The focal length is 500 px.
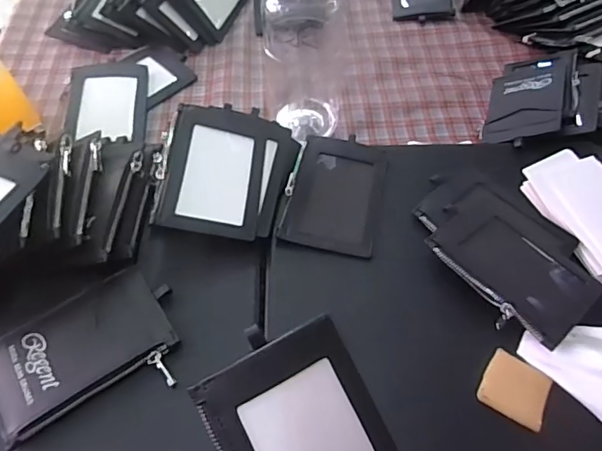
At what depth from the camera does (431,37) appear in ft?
1.822

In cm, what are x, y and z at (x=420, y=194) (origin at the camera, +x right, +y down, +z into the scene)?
(10.0, -2.7, 40.2)

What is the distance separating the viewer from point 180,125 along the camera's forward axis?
39.3 centimetres

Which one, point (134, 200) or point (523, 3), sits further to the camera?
point (523, 3)

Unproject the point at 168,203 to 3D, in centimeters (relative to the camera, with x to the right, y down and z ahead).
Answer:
(-9.3, -1.7, 36.3)

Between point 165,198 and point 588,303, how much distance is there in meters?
0.305

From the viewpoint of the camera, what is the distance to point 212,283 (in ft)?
1.221

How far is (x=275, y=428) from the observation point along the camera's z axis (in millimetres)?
244

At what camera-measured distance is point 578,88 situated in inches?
17.84

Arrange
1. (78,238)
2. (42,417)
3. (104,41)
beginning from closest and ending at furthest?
(42,417) → (78,238) → (104,41)

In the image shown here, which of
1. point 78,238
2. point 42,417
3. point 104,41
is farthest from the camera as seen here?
point 104,41

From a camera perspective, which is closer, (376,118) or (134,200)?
(134,200)

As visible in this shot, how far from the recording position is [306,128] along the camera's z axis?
476 mm

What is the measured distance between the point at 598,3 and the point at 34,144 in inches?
22.74

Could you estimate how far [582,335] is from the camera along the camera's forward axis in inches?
12.99

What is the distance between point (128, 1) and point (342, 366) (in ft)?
1.478

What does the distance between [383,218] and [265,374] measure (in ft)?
0.611

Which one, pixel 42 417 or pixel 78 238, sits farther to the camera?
pixel 78 238

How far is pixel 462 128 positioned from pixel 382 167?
12.1cm

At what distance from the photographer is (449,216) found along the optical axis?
1.240 ft

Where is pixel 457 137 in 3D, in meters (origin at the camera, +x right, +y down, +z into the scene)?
(0.155, -0.089, 0.476)

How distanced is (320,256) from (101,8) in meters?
0.375

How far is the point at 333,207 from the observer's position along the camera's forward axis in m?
0.400
